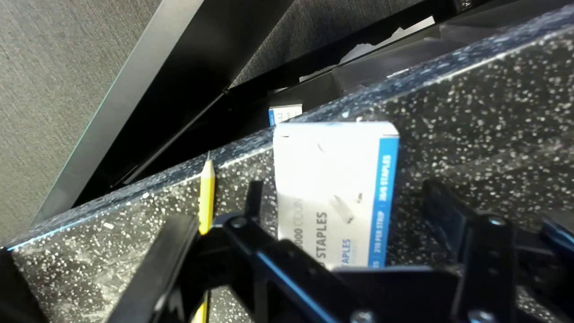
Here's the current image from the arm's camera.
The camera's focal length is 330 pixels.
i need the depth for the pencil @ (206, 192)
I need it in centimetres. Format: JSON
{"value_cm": 18.1}

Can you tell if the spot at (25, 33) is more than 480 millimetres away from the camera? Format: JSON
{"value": true}

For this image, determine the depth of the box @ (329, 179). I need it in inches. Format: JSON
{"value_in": 6.1}

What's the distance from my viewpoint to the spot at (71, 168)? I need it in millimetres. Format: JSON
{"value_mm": 252}

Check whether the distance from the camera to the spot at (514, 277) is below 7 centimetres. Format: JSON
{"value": false}

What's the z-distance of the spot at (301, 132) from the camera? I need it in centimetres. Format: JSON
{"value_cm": 15.0}

